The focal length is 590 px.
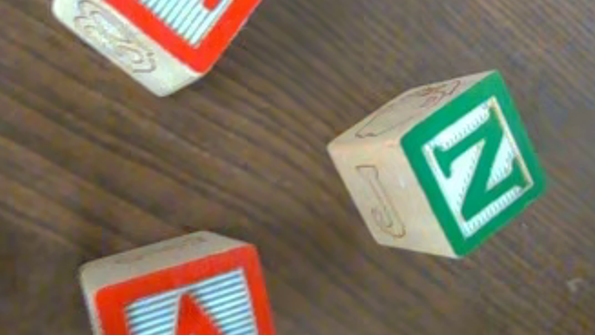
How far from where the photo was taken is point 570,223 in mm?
186

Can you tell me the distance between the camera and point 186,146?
13.5 cm

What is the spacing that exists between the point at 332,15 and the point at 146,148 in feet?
0.19

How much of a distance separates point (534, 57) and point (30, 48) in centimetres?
13.9

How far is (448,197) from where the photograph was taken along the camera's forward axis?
12.7 centimetres

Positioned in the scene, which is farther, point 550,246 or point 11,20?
point 550,246

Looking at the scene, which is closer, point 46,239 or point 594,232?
point 46,239

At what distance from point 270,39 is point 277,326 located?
0.230 feet

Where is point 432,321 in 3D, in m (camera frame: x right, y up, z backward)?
(0.037, -0.042, -0.163)

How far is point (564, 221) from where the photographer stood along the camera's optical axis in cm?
18.5

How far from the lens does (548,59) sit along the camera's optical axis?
0.18 m

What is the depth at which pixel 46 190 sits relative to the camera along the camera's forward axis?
122mm

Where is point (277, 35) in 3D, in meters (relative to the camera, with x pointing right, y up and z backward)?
(-0.005, 0.032, -0.146)

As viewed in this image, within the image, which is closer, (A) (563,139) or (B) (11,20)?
(B) (11,20)

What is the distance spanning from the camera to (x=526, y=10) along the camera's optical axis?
0.18 meters

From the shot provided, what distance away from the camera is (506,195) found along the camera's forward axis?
0.13 m

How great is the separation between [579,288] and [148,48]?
0.497ft

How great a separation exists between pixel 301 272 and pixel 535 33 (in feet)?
0.33

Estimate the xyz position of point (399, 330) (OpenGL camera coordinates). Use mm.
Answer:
(27, -44, -159)

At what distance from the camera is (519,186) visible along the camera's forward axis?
0.14 metres

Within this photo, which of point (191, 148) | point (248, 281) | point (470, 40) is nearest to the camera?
point (248, 281)

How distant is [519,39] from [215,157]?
9.9 centimetres

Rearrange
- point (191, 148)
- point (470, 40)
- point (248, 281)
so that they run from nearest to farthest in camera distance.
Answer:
point (248, 281) → point (191, 148) → point (470, 40)
